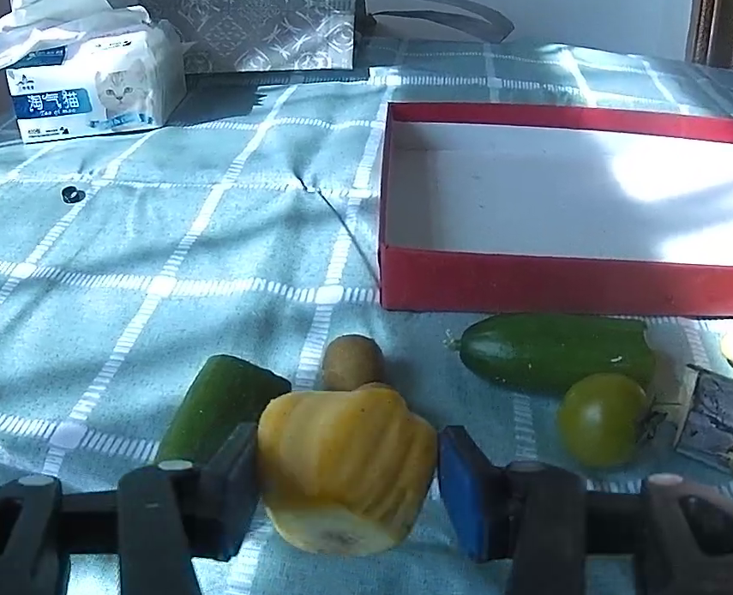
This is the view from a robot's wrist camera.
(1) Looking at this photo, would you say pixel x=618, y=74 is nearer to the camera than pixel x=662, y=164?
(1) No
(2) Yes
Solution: 1
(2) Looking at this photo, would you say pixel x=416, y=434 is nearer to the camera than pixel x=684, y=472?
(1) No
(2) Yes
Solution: 2
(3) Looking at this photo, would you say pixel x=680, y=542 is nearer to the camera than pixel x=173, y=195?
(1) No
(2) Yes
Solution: 2
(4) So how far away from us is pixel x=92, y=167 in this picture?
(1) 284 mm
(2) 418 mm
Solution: 2
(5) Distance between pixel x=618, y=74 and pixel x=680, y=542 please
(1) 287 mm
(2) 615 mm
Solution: 2
